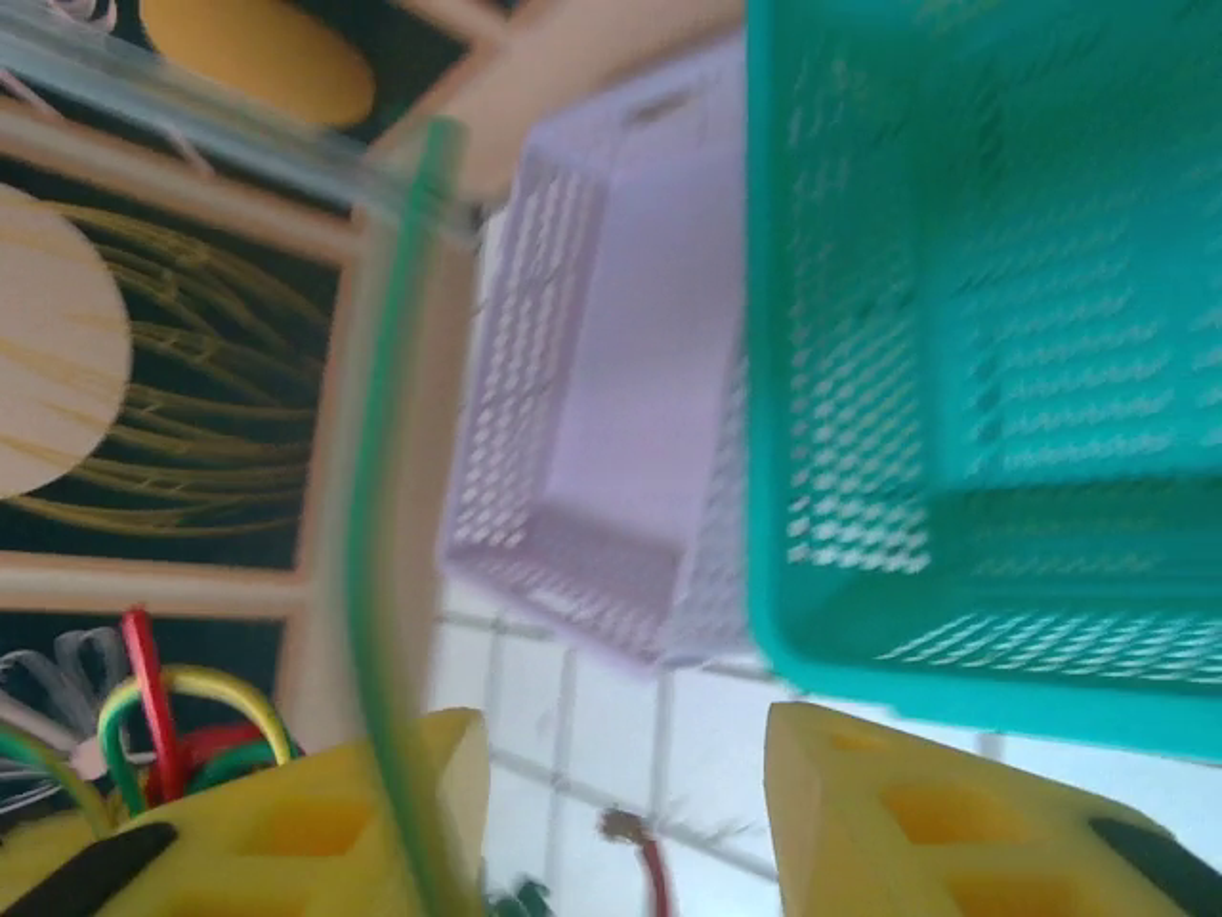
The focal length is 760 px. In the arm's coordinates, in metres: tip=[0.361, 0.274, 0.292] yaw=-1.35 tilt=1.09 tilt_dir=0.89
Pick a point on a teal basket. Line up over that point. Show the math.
Teal basket: pixel (986, 180)
Going straight down, the gripper lands at: (1125, 715)
Offset right in the picture ≈ -0.040 m
Offset up in the picture ≈ 0.243 m
Picture right, in the arm's axes = (cos(yaw), sin(yaw)) = (cos(-1.35), sin(-1.35)) = (0.219, -0.976)
Picture up, in the arm's axes = (-sin(yaw), cos(yaw)) = (0.976, 0.219)
Move = offset right × picture right + offset up × picture up = -0.040 × (0.219, -0.976) + 0.243 × (0.976, 0.219) = (0.228, 0.092) m
Goal = tip + move = (0.361, 0.274) + (0.228, 0.092) = (0.589, 0.366) m
Distance to move = √(0.228² + 0.092²) = 0.246 m
Lined up before moving (within 0.02 m)? 0.246 ≥ 0.02, so no
